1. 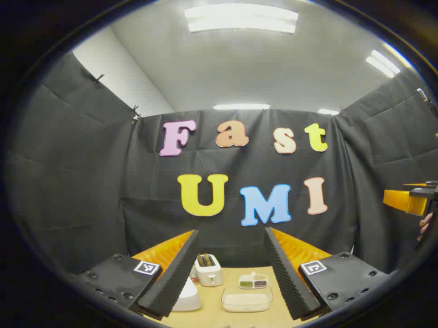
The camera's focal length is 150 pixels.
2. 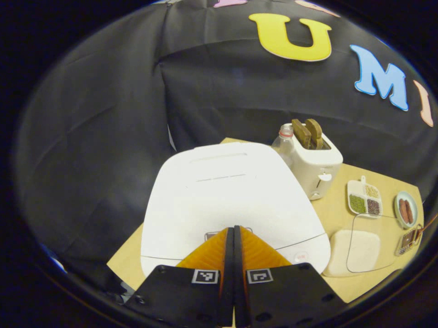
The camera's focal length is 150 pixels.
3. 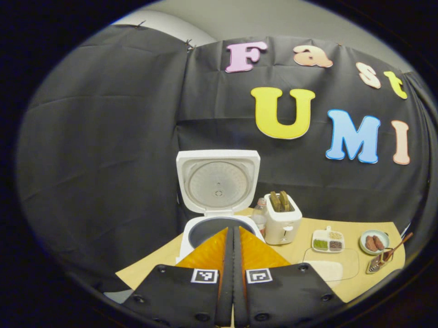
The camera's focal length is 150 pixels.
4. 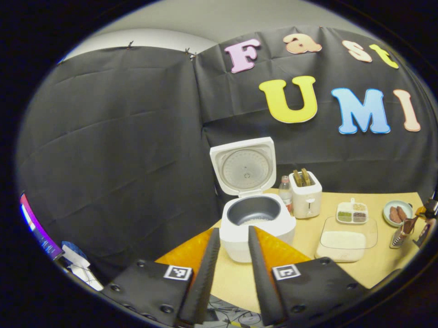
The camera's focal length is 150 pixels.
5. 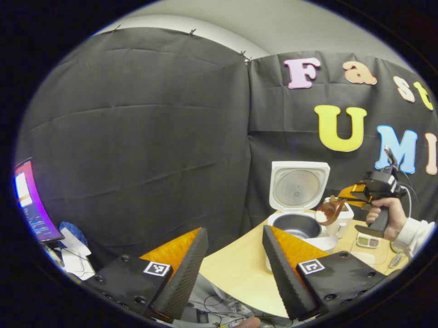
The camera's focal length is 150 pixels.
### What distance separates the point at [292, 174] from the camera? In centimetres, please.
55.3 centimetres

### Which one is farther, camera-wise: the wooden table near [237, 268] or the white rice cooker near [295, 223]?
the white rice cooker

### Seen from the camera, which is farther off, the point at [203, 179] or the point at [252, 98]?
the point at [252, 98]

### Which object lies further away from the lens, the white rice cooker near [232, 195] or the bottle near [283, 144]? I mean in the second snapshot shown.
the bottle

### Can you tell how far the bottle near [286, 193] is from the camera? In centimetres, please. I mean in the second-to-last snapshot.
60.6 centimetres

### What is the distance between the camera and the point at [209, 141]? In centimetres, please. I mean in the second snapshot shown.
88.5 centimetres

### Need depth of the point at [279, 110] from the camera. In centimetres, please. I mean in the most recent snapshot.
100.7 centimetres

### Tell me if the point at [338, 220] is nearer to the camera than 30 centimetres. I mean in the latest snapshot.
no

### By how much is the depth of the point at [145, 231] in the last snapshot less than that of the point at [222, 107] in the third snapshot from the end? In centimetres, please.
22.7 centimetres

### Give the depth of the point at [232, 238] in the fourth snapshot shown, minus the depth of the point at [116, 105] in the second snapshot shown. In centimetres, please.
-14.5 centimetres

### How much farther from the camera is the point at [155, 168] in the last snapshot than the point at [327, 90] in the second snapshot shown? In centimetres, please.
32.0 centimetres

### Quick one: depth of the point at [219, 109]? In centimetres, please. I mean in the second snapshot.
70.5 centimetres

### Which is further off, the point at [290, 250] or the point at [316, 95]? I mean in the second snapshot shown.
the point at [316, 95]

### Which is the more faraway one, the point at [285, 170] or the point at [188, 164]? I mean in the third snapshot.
the point at [285, 170]

